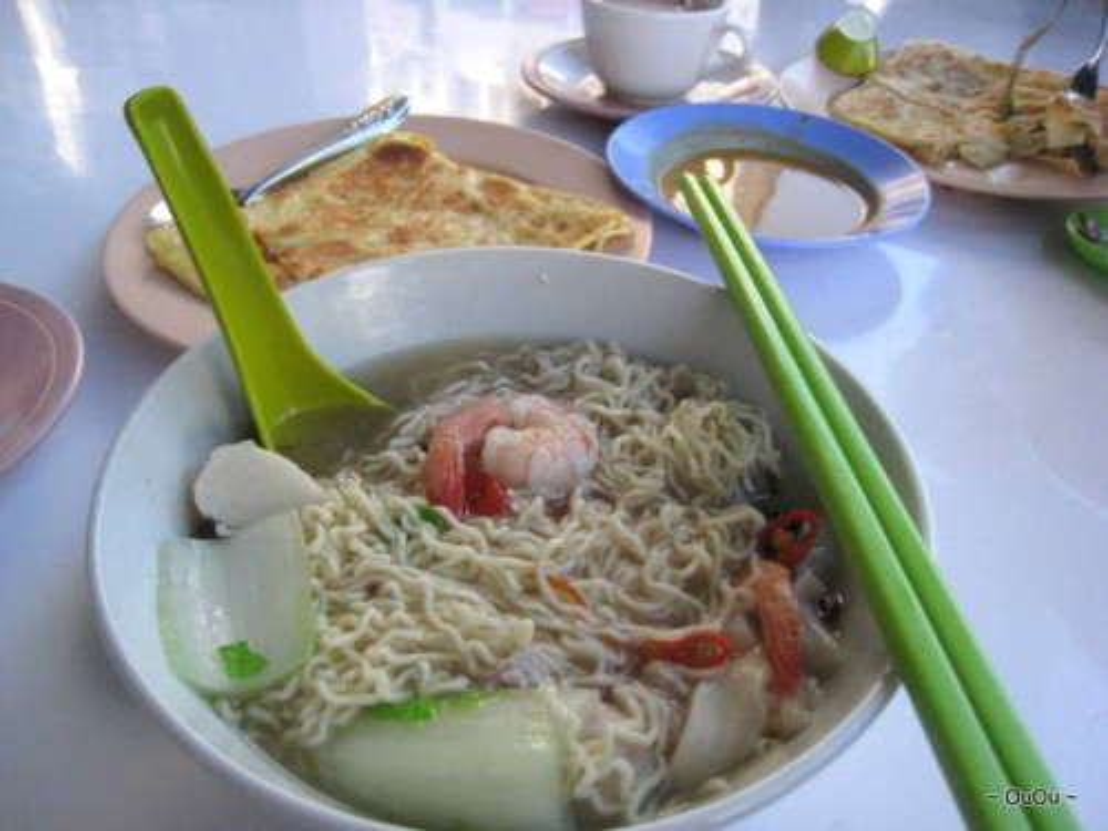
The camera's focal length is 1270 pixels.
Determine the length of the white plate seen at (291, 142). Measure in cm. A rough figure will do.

Maybe 21 cm.

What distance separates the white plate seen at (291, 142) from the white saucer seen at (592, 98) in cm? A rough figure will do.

Just about 15 cm.

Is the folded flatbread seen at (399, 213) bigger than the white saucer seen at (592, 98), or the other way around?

That would be the folded flatbread.

